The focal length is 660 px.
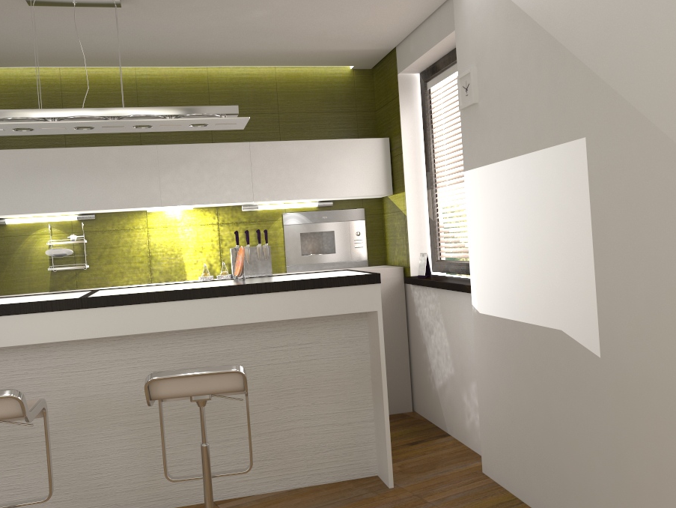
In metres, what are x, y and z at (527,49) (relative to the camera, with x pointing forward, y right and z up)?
(2.88, 0.82, 0.88)

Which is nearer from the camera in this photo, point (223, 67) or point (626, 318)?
point (626, 318)

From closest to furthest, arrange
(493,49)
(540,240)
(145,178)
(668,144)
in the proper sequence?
1. (668,144)
2. (540,240)
3. (493,49)
4. (145,178)

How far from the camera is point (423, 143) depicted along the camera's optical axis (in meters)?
4.86

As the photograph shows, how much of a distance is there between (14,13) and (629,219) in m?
3.28

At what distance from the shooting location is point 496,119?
3.19m

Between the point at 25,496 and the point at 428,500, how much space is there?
1.99 meters

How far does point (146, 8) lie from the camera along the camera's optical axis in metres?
3.67

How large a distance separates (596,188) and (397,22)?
7.18ft

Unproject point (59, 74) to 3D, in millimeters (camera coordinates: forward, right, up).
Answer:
(4780, -2002, 1289)

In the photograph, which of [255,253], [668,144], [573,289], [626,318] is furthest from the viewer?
[255,253]

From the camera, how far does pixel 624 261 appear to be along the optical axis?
236cm

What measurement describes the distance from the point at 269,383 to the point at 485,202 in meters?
1.48

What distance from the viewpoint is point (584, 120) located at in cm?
252

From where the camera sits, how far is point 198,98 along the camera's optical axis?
198 inches

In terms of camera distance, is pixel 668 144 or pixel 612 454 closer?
pixel 668 144

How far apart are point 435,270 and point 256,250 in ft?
4.38

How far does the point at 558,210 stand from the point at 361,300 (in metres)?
1.14

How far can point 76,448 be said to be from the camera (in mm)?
3311

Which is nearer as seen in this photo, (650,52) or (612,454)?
(650,52)

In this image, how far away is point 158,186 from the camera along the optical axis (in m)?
4.63

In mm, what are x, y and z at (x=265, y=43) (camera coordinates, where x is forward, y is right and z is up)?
(4455, -487, 1412)

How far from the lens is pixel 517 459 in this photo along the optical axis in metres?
3.23
